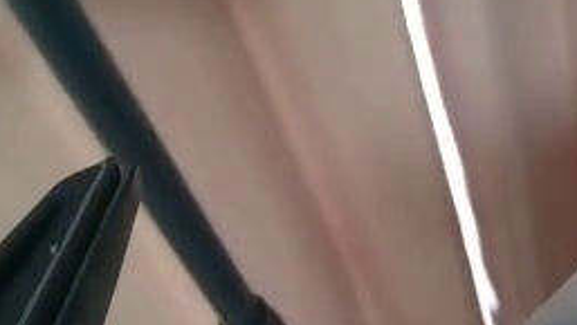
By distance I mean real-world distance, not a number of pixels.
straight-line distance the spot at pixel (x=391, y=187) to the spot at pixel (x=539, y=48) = 7 inches
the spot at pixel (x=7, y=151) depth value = 22 inches
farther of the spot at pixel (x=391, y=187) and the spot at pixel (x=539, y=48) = The spot at pixel (x=391, y=187)
